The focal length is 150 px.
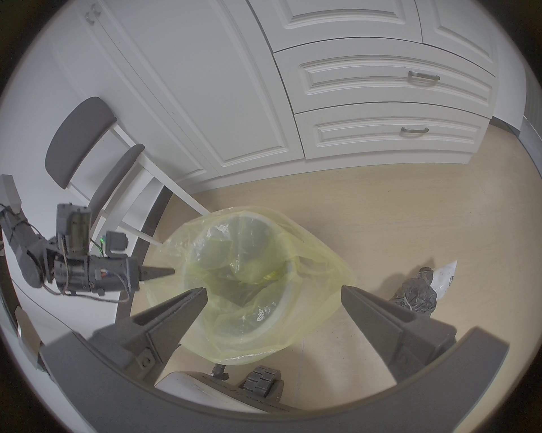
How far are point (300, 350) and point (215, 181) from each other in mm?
779

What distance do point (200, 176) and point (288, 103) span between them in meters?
0.542

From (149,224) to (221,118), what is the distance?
0.849 metres

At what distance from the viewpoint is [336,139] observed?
1.415 feet

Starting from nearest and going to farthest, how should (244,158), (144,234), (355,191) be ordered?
(355,191) → (244,158) → (144,234)

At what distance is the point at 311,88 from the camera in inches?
11.95

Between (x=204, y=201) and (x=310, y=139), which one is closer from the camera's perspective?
(x=310, y=139)

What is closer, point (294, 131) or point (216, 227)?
point (216, 227)

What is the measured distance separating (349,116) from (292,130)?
18.5 cm

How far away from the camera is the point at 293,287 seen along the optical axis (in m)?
0.181

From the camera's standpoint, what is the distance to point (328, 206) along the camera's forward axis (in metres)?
0.487

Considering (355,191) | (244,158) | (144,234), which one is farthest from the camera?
(144,234)

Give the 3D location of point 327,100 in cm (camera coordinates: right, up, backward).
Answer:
(15.9, 32.3, -32.3)

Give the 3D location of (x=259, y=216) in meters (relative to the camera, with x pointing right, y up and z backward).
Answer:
(-0.018, 0.001, -0.255)

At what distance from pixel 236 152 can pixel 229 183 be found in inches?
8.46

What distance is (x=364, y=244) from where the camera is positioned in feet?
1.248

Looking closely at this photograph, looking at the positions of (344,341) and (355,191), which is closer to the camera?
(344,341)

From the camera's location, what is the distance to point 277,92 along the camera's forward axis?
32.6 cm

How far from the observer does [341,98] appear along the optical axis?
30.7 cm

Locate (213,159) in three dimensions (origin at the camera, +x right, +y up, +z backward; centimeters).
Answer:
(-24.8, 24.8, -58.5)

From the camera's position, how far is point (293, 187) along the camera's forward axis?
0.587m

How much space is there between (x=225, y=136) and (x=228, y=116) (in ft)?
0.270

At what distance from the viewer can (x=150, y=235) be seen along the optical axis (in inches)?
31.91
